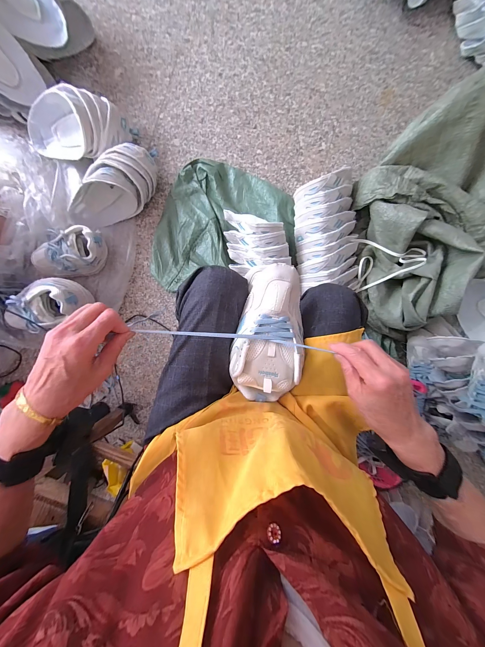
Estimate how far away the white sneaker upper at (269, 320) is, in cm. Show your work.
Edge pixels: (269, 265), (269, 402)
Physical size ≈ 22.3 cm
Size in the image = 402 - 265 = 137 px
Focal length ≈ 220 px
Depth = focal length × physical size / size in the image = 220 × 22.3 / 137 = 35.8 cm
